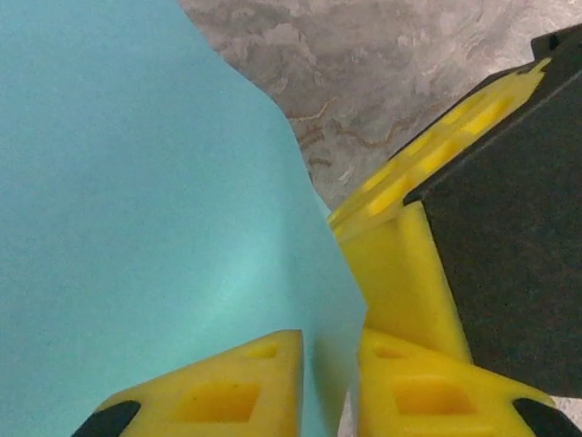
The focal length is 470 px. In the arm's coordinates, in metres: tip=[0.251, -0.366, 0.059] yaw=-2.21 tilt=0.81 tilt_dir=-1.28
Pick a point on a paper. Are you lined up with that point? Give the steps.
Paper: pixel (131, 229)
Spot straight below the gripper: (247, 329)
Offset right in the image ≈ -0.031 m
Offset up in the image ≈ 0.025 m
Image right, in the arm's axes = (cos(yaw), sin(yaw)) = (cos(-2.21), sin(-2.21)) = (-0.597, -0.803)
Image up, in the arm's axes = (-sin(yaw), cos(yaw)) = (0.803, -0.597)
Move = offset right × image right + offset up × image up = -0.031 × (-0.597, -0.803) + 0.025 × (0.803, -0.597) = (0.039, 0.010) m
New position = tip + move = (0.251, -0.366) + (0.039, 0.010) = (0.290, -0.356) m
Length of the move = √(0.039² + 0.010²) = 0.040 m
Lined up (within 0.02 m)? 0.040 ≥ 0.02, so no
